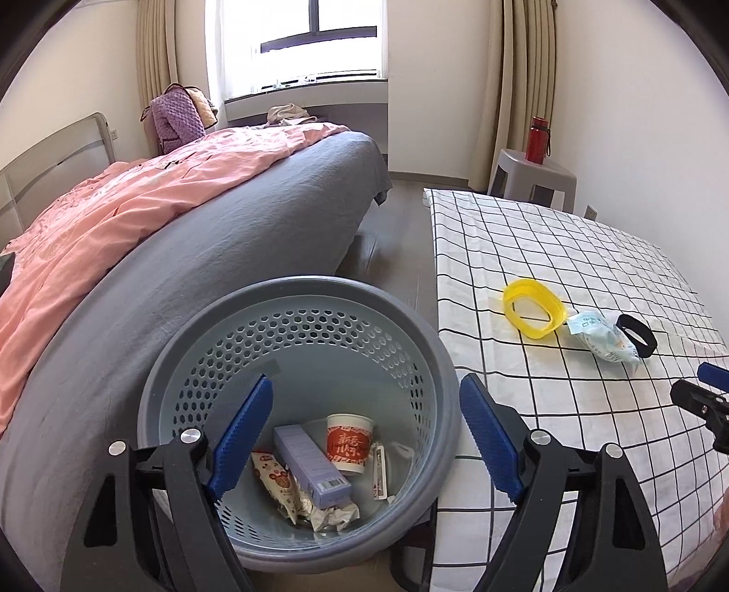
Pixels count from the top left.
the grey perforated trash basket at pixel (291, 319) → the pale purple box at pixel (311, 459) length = 0.19 meters
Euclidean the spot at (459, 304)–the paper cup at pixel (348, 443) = 0.23 meters
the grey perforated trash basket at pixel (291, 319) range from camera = 0.31 meters
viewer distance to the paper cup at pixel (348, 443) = 0.34 meters
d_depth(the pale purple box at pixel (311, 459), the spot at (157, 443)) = 0.16 meters
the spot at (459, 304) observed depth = 0.28 meters
